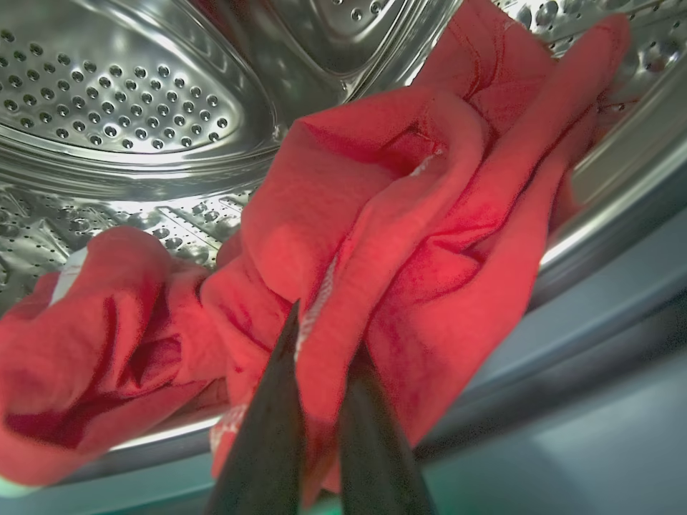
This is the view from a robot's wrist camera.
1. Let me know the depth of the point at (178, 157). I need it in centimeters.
30.1 centimeters.
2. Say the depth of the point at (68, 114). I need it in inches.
10.2 inches.
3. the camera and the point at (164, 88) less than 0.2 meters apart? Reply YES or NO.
NO.
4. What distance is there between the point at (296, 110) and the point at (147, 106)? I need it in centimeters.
12.1 centimeters.
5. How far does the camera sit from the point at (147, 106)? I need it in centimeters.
27.7 centimeters.
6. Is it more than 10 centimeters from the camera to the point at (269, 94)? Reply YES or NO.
YES.
